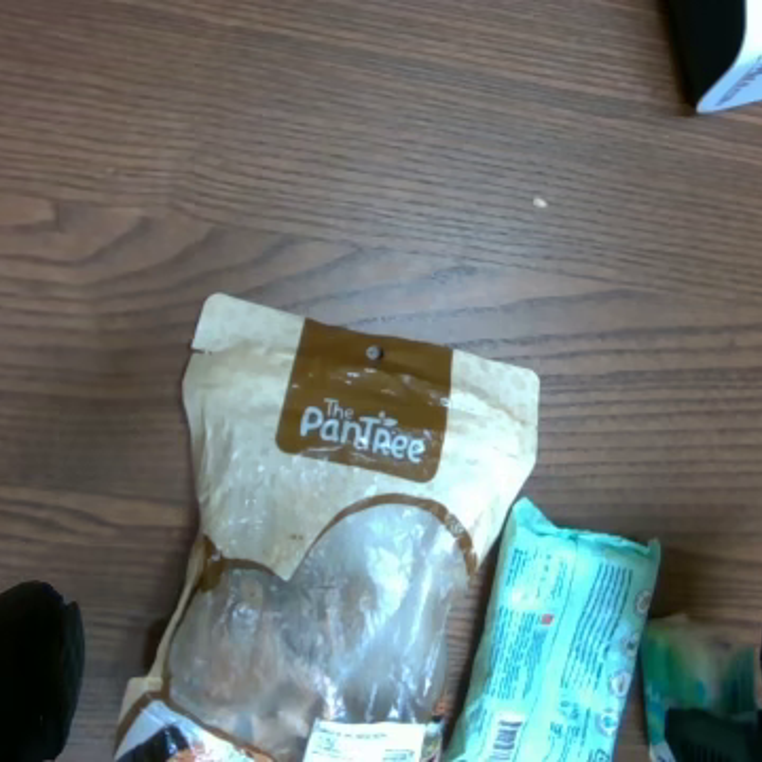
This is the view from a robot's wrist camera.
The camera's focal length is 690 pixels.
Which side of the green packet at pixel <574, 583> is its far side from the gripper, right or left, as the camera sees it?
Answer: right
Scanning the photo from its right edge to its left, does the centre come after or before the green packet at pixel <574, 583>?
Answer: after
